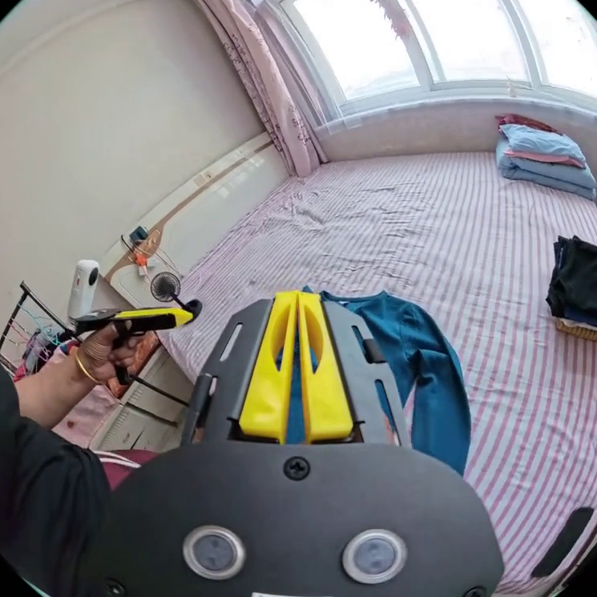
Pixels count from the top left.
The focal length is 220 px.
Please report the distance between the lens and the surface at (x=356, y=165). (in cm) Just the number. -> 179.9
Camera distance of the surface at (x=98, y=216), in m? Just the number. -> 1.185
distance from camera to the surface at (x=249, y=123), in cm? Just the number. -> 181.4
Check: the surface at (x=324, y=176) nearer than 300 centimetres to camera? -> Yes.
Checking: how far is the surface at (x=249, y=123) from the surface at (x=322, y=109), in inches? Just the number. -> 29.3
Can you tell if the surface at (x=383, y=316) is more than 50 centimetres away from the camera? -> Yes.
